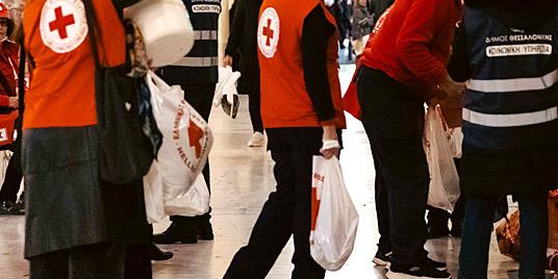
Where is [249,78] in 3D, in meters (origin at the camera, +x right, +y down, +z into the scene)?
(-0.26, -0.53, 24.13)

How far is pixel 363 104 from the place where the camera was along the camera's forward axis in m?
14.6

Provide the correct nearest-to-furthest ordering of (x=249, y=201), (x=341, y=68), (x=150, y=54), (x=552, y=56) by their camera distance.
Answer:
(x=150, y=54)
(x=552, y=56)
(x=249, y=201)
(x=341, y=68)

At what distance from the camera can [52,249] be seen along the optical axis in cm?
1019

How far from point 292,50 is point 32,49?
10.2ft

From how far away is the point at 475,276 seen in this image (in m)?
13.2

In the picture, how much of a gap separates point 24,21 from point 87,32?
431mm

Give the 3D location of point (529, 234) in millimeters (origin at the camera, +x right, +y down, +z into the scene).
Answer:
(1182, 450, 13140)

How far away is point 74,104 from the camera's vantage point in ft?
33.0

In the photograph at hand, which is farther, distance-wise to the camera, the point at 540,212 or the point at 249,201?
the point at 249,201

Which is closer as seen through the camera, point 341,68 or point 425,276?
point 425,276

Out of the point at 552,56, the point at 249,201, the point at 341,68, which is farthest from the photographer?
the point at 341,68

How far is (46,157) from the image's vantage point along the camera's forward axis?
10.1 meters

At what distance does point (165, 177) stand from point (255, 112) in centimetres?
1635

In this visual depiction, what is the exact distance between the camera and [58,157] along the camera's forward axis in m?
10.1

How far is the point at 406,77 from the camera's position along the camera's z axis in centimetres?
1434

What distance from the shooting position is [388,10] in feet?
48.5

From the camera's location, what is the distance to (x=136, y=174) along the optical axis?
1012 cm

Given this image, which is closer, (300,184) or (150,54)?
(150,54)

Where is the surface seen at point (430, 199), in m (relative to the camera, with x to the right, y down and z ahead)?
(0.87, 0.34, 15.99)

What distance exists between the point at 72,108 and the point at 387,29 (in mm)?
4611

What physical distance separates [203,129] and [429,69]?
2677 mm

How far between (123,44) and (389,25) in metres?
4.43
